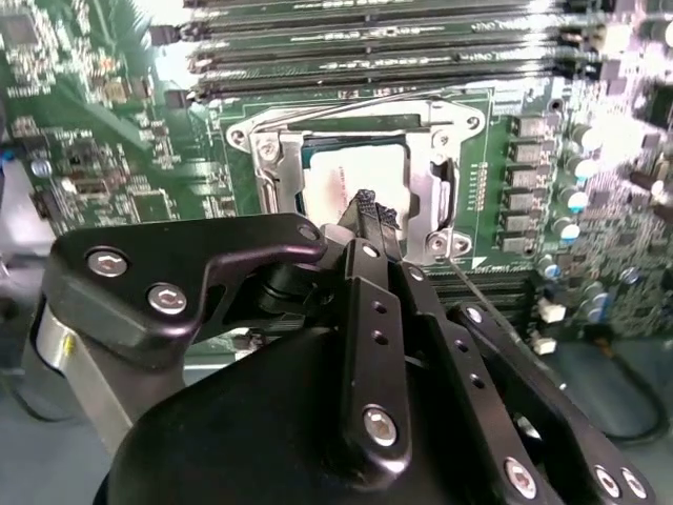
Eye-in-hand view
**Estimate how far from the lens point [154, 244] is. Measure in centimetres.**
8.0 centimetres

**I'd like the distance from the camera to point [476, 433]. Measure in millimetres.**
69 millimetres

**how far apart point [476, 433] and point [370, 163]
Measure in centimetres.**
11.6 centimetres

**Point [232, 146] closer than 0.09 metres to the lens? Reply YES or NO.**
NO

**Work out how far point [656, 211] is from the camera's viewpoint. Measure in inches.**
7.1 inches

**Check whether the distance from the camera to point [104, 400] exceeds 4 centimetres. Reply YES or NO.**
YES

